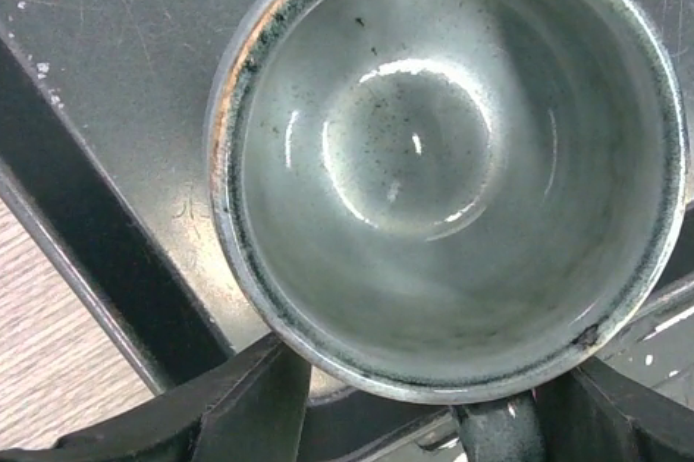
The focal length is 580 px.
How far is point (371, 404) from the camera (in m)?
0.189
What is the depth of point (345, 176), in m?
0.161
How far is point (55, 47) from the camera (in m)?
0.156
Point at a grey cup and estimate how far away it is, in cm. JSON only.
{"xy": [448, 143], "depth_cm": 16.2}
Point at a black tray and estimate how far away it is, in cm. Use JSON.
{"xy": [96, 19], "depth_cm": 15.5}
